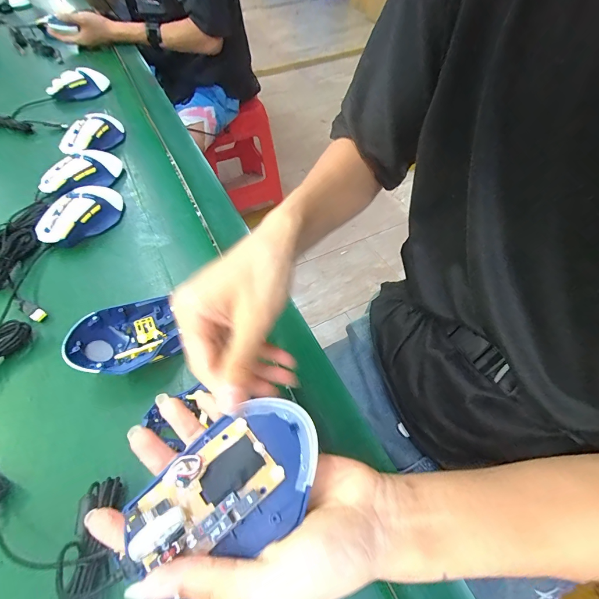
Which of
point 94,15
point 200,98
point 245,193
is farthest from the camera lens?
point 245,193

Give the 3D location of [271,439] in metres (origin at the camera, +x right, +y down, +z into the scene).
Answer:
(-0.018, 0.089, 0.209)

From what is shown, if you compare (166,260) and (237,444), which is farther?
(166,260)

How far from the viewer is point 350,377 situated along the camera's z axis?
1.392ft

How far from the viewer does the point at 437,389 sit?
332 millimetres

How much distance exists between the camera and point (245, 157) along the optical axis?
1.664 metres

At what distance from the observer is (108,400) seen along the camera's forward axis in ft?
1.097

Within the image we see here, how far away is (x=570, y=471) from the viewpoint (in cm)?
24.0

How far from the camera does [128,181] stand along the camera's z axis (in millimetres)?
535

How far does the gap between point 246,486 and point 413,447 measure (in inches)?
9.40

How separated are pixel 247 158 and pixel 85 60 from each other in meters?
0.884

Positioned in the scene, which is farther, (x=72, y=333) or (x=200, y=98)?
(x=200, y=98)

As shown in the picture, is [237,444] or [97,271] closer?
[237,444]

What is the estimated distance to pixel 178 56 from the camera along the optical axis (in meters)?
0.907

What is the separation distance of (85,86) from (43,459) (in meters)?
0.731

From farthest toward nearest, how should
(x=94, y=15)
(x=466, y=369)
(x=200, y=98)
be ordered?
(x=200, y=98) > (x=94, y=15) > (x=466, y=369)

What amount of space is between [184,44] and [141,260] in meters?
0.755

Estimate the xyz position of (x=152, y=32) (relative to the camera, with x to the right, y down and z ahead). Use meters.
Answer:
(-0.377, -0.685, 0.843)

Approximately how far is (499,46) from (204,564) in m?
0.304

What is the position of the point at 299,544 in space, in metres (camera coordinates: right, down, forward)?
(0.000, 0.122, 0.164)

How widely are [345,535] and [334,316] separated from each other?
42.30 inches

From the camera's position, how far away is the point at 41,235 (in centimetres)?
43.3

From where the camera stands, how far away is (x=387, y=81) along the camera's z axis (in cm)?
27.2
